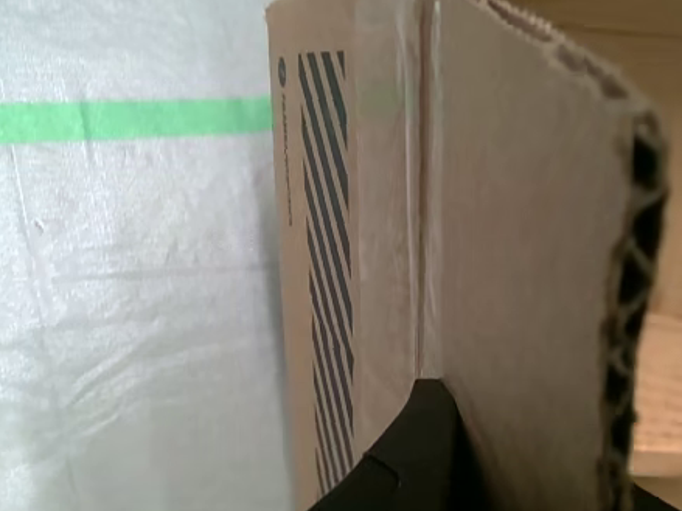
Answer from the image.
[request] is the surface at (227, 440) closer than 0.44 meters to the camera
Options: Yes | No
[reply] Yes
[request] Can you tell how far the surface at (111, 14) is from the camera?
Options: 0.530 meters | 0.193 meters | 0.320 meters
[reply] 0.320 meters
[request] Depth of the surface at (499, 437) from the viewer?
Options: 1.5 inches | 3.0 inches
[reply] 3.0 inches
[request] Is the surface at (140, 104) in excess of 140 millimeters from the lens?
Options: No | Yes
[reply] Yes
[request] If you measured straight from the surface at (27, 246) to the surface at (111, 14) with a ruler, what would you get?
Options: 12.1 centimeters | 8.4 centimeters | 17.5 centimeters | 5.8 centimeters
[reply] 12.1 centimeters
